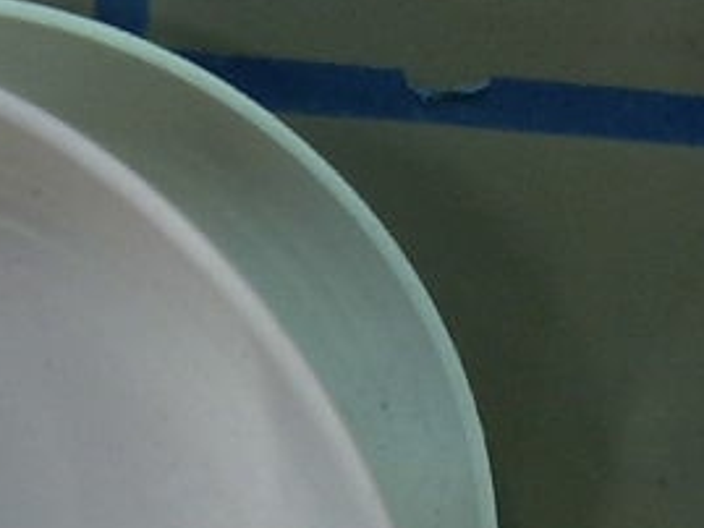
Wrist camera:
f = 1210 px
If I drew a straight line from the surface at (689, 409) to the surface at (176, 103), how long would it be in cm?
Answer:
12.2
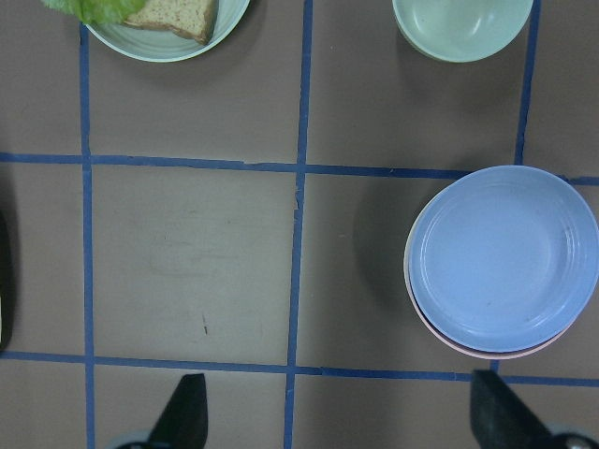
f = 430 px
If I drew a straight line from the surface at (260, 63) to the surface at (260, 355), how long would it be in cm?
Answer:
33.7
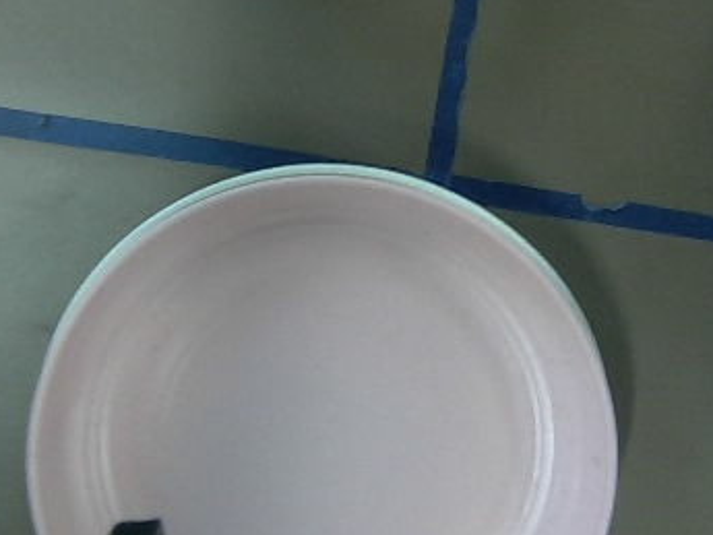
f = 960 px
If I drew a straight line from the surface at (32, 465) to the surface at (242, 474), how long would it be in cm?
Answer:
7.5
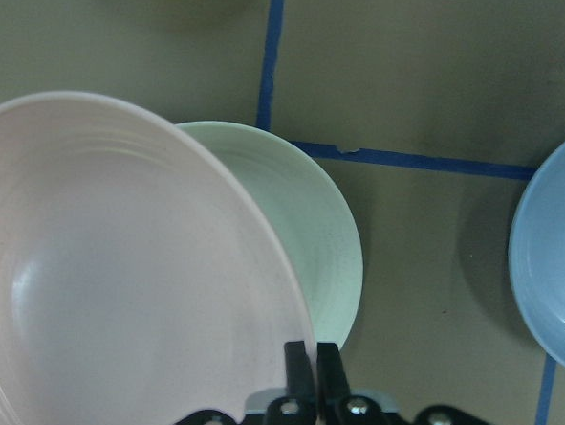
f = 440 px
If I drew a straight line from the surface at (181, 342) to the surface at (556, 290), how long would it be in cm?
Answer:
29.2
